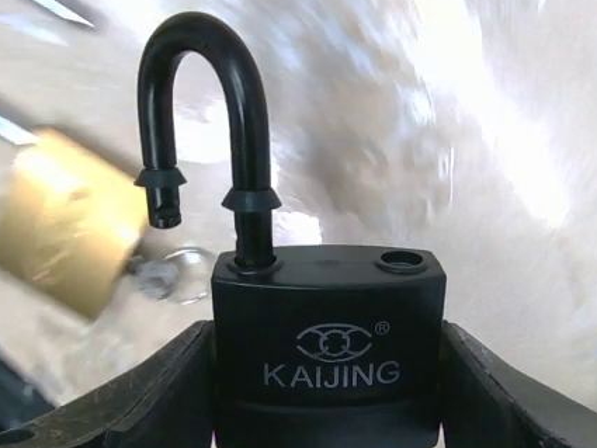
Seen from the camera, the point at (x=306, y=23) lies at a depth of 20 cm.
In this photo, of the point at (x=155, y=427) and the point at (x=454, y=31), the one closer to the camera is the point at (x=155, y=427).
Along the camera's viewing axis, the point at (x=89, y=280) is 23 cm out.
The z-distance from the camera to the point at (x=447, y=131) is 21 cm.
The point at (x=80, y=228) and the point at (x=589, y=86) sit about 20 cm from each other.
